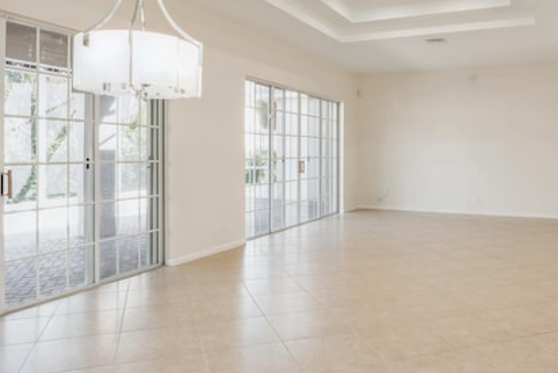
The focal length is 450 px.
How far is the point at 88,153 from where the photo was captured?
4442 millimetres

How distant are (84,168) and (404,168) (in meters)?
6.74

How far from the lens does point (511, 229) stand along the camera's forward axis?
23.1 feet

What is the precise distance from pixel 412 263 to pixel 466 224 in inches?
122

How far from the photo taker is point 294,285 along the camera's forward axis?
4401 mm

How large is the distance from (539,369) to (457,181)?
6.80 metres

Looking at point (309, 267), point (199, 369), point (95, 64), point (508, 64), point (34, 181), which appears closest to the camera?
point (95, 64)

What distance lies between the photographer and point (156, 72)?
2299mm

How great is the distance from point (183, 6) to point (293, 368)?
407cm

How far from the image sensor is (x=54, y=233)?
165 inches

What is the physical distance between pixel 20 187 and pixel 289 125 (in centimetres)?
441

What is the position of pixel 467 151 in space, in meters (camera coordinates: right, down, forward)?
(3.84, -0.72, 8.78)

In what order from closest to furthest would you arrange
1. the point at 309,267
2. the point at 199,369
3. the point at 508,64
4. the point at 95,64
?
the point at 95,64
the point at 199,369
the point at 309,267
the point at 508,64

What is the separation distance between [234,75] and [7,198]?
3084 millimetres

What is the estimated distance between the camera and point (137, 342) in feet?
10.5

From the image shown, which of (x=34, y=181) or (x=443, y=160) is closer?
(x=34, y=181)

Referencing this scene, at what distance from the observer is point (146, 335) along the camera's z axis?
3318 mm

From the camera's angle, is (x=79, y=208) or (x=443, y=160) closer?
(x=79, y=208)

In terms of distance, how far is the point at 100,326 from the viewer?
354 centimetres

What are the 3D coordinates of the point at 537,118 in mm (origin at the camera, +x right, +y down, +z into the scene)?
(4957, -1298, 8137)

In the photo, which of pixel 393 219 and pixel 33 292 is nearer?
pixel 33 292

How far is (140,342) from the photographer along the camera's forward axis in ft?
10.5

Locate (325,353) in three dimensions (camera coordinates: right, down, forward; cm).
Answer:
(31, 106, 293)
